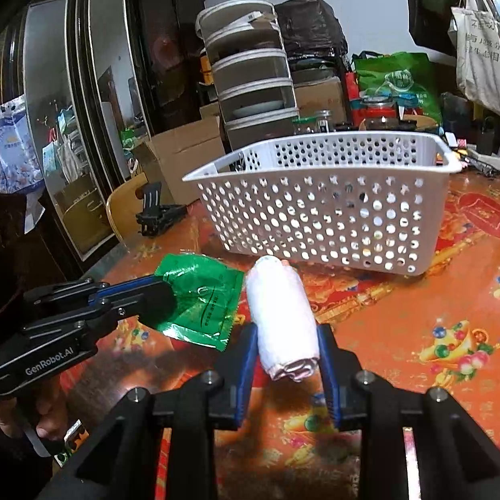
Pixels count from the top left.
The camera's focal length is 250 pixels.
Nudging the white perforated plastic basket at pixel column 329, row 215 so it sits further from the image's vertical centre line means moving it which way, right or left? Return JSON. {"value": "right"}
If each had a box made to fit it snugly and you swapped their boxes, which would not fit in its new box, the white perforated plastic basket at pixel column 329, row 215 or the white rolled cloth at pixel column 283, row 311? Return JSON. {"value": "the white perforated plastic basket"}
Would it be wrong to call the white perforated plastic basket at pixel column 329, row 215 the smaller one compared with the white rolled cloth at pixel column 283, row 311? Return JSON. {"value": "yes"}
